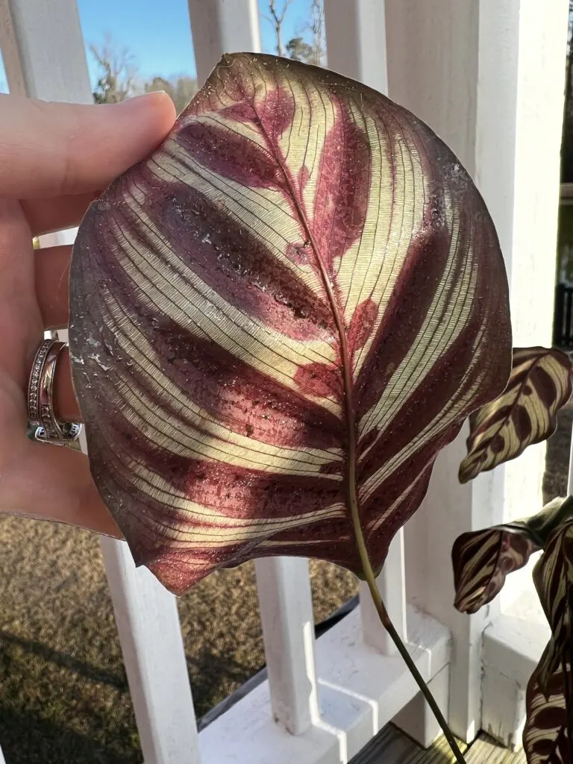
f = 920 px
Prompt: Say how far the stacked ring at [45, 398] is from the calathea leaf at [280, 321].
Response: around 3.0 inches

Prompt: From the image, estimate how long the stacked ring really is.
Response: around 0.9 inches

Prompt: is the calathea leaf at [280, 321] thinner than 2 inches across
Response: no

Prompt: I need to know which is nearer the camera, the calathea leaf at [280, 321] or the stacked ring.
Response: the calathea leaf

